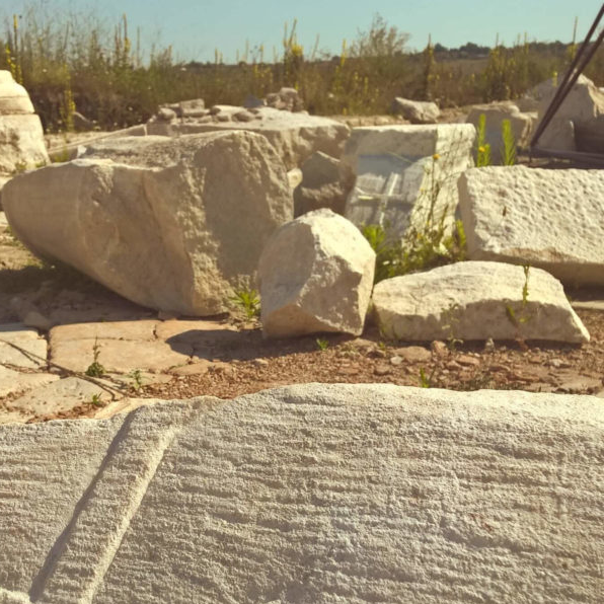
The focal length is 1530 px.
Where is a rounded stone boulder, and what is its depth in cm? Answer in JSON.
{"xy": [315, 278], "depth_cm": 483.0}
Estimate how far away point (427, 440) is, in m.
2.997
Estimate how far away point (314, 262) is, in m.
4.809
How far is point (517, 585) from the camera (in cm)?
284.9
